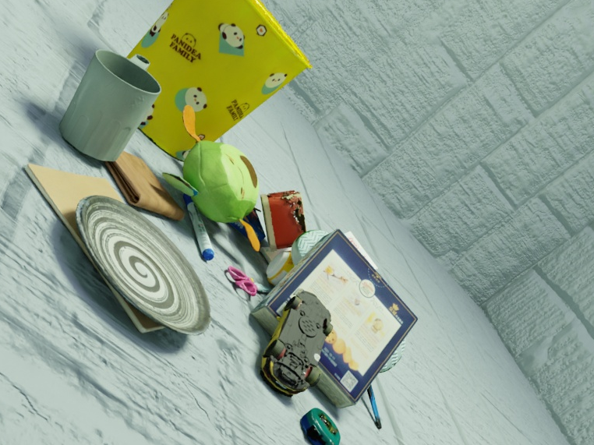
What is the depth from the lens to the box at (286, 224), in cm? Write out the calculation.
Opposite edges: (279, 192), (288, 247)
Physical span across the line of sight ≈ 9.1 cm
Span in the image = √((288 − 279)² + (247 − 192)²) = 56 px
Focal length ≈ 720 px
Distance = focal length × physical span / span in the image = 720 × 9.1 / 56 = 117.0 cm
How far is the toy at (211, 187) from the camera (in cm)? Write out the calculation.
Opposite edges: (186, 105), (257, 251)
Physical span across the line of sight ≈ 23.2 cm
Span in the image = √((257 − 186)² + (251 − 105)²) = 162 px
Distance = focal length × physical span / span in the image = 720 × 23.2 / 162 = 103.1 cm
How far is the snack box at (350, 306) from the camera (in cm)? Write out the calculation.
Opposite edges: (286, 274), (378, 374)
Physical span across the line of sight ≈ 18.8 cm
Span in the image = √((378 − 286)² + (374 − 274)²) = 136 px
Distance = focal length × physical span / span in the image = 720 × 18.8 / 136 = 99.5 cm
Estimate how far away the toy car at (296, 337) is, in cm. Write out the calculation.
Opposite edges: (318, 299), (277, 391)
Physical span across the line of sight ≈ 12.6 cm
Span in the image = √((318 − 277)² + (391 − 299)²) = 101 px
Distance = focal length × physical span / span in the image = 720 × 12.6 / 101 = 89.8 cm
